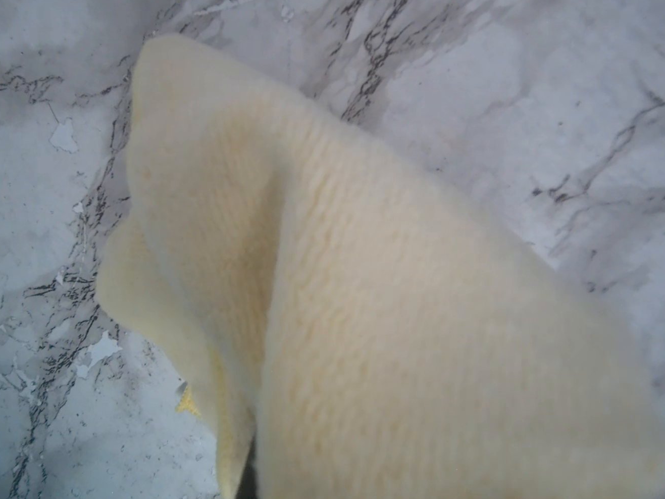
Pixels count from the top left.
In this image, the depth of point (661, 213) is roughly 15.0cm.
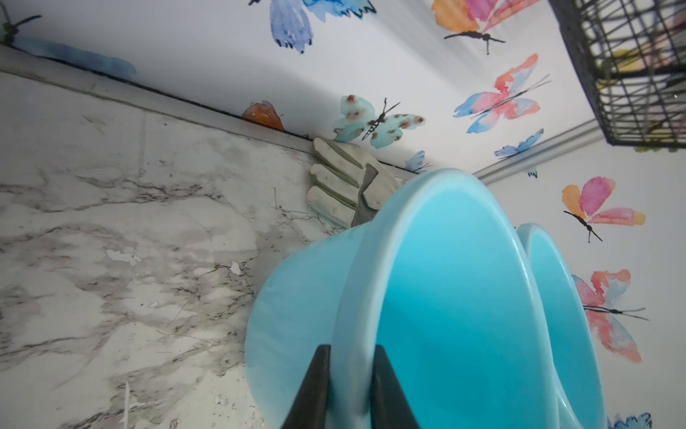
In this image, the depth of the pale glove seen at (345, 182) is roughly 36.4cm.
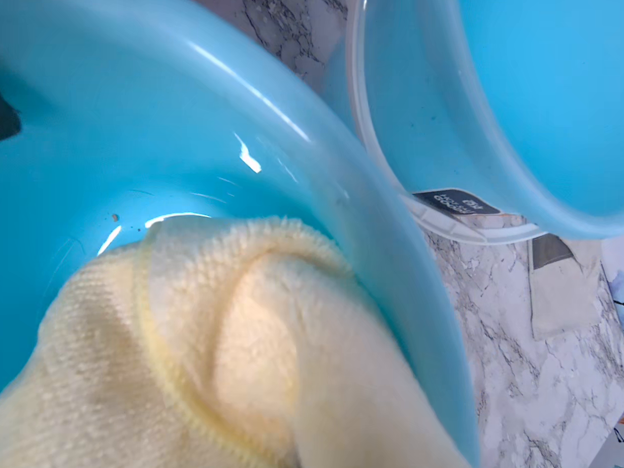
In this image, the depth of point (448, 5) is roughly 12.8cm.
